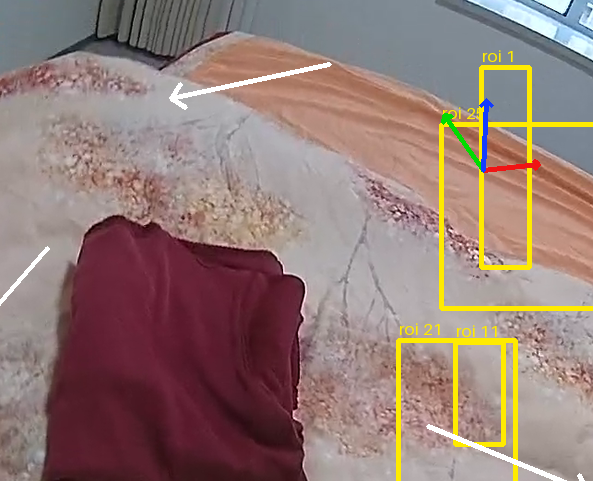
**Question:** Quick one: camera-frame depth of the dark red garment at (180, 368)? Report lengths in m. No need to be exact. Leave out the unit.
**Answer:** 0.54

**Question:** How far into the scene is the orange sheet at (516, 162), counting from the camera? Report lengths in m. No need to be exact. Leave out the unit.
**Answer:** 1.53

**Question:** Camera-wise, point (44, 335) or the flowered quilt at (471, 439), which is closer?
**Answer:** point (44, 335)

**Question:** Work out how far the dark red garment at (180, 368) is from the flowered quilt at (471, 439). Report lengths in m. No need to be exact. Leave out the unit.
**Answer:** 0.30

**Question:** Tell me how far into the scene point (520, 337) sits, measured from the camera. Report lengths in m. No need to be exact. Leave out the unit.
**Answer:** 0.76

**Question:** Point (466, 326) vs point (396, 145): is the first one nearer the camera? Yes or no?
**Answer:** Yes

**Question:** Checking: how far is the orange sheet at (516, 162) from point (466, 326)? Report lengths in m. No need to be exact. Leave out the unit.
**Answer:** 0.89

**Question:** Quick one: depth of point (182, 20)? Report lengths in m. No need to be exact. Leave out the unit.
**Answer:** 2.79

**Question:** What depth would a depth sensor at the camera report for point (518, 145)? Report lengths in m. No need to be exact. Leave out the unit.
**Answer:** 1.61

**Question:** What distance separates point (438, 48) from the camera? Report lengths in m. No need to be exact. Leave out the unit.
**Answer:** 2.75

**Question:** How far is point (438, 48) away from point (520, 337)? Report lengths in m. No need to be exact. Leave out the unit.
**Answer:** 2.21

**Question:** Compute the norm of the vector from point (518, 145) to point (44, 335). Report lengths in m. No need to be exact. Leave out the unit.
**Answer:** 1.35

